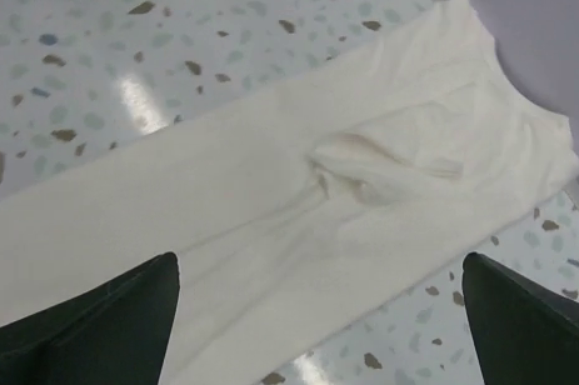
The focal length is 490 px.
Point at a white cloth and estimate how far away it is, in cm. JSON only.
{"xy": [307, 200], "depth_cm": 47.5}
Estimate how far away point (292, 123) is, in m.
0.488
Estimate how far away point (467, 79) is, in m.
0.540
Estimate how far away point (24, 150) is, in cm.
43.0
